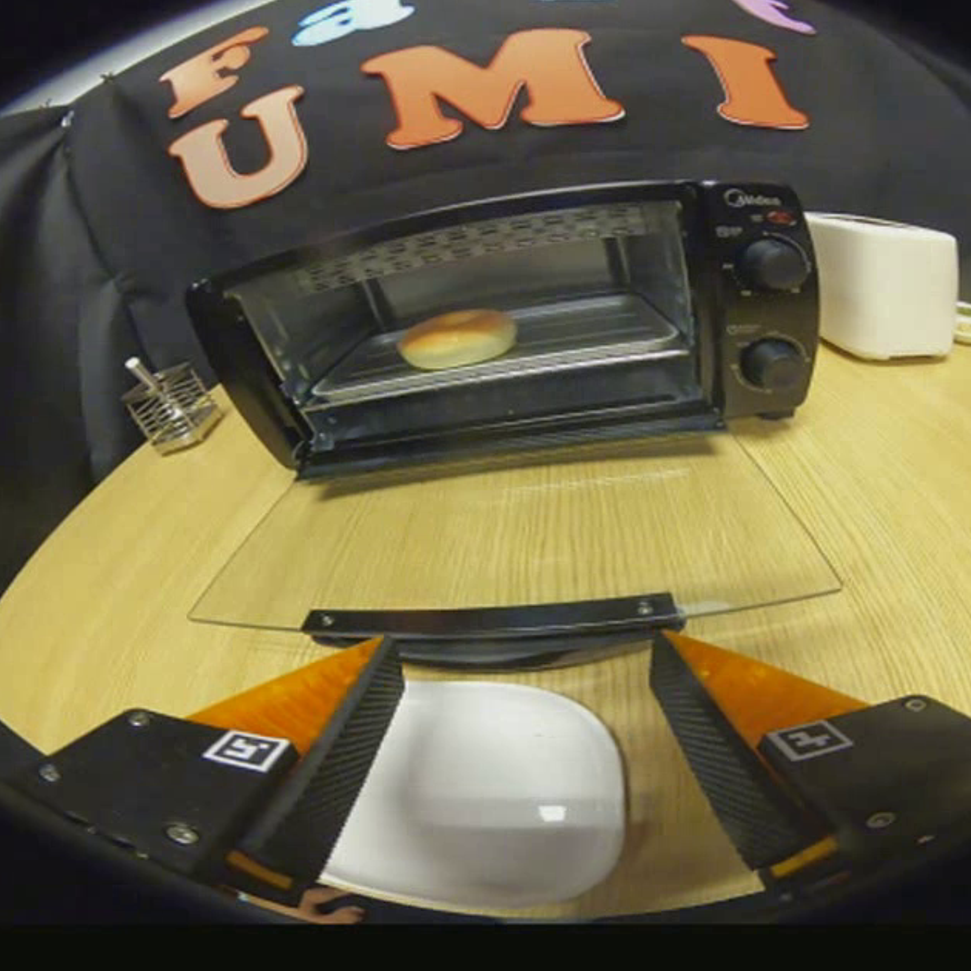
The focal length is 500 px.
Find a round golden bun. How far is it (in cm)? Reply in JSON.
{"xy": [456, 338], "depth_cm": 29.4}
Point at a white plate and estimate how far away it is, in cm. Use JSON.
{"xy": [484, 792], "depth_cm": 14.0}
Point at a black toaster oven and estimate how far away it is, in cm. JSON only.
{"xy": [754, 299], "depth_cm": 22.2}
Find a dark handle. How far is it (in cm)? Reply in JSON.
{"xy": [490, 618], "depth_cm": 19.2}
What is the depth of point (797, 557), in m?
0.202
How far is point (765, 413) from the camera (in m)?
0.275
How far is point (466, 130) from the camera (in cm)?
56.2
